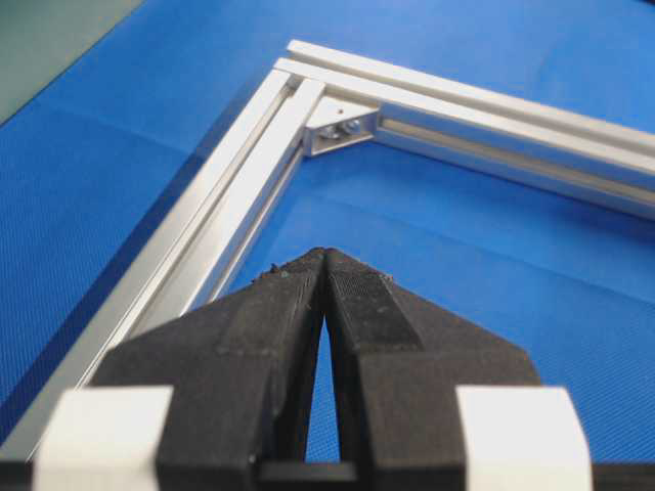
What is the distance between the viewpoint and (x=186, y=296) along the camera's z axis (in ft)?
0.817

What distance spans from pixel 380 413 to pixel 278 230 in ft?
0.788

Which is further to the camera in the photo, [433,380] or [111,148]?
[111,148]

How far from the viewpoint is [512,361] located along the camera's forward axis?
0.244ft

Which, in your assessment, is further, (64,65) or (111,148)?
(64,65)

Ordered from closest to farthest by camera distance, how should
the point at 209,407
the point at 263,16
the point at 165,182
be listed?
the point at 209,407 → the point at 165,182 → the point at 263,16

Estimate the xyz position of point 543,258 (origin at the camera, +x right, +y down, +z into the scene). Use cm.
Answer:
(10.6, 0.8, 30.3)

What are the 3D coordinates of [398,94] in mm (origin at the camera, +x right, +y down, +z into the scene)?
(43, -77, 342)

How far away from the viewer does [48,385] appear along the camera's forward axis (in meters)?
0.217

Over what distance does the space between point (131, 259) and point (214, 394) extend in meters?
0.232

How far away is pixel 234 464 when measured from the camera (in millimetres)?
60

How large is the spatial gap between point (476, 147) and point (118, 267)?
0.614ft

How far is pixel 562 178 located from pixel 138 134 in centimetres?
21.9

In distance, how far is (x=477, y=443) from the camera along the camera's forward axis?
0.063m

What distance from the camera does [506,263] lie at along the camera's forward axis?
11.78 inches

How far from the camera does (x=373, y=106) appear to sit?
34.4 cm

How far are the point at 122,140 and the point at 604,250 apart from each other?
0.812ft

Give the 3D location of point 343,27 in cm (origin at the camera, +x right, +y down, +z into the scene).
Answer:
(1.8, -14.2, 43.0)

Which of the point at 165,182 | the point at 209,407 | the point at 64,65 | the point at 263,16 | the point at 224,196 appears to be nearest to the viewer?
the point at 209,407

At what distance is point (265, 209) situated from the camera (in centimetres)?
30.5

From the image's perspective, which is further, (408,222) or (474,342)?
(408,222)

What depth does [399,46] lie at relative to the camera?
0.418 metres

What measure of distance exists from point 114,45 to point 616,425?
0.342 m
